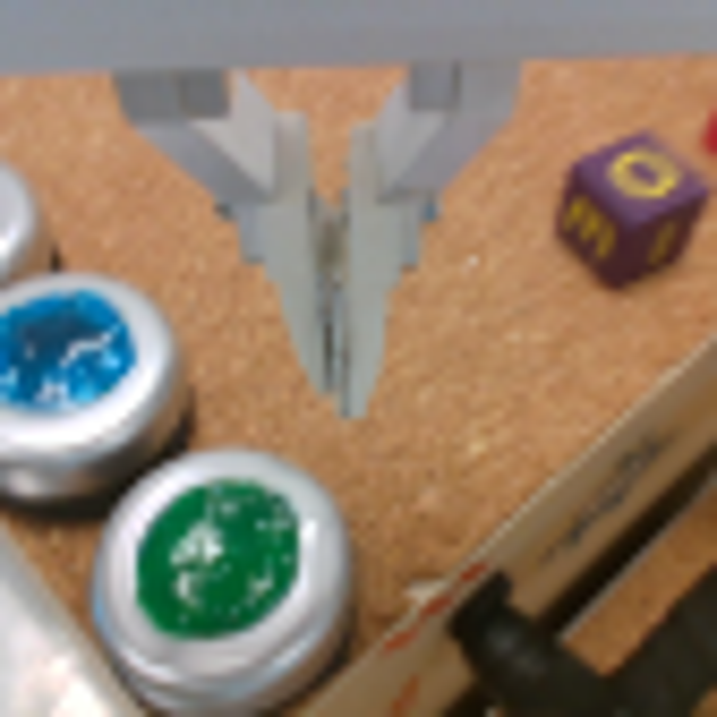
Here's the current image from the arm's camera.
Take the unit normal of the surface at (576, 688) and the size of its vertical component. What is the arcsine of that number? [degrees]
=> 87°
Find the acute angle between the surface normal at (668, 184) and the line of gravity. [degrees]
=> 1°
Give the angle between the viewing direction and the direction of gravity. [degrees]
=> 35°
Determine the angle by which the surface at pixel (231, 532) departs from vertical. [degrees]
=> 83°
